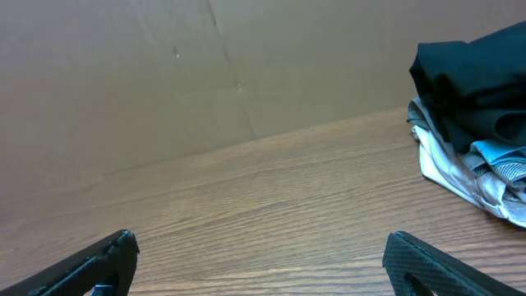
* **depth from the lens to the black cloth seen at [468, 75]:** 24.8 centimetres.
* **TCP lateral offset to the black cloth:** Right by 19.4 centimetres.
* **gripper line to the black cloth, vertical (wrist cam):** Up by 3.0 centimetres.
